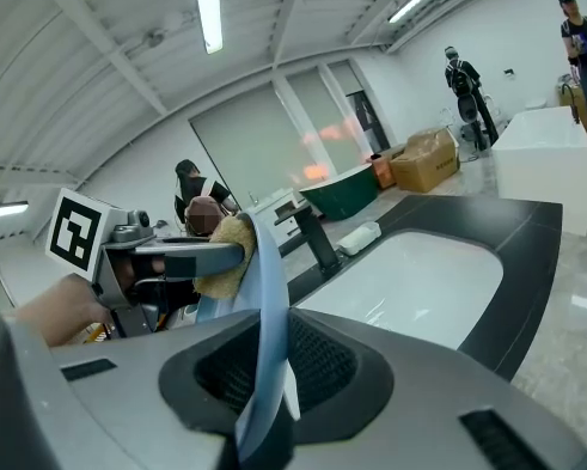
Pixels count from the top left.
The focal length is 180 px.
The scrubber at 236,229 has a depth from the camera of 0.6 ft.
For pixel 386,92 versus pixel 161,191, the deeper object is pixel 386,92.
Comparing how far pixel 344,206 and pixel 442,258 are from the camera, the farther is pixel 344,206.
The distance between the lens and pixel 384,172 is 8.4 ft.
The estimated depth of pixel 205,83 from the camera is 6.5 ft.
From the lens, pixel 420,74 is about 8.7 ft away.
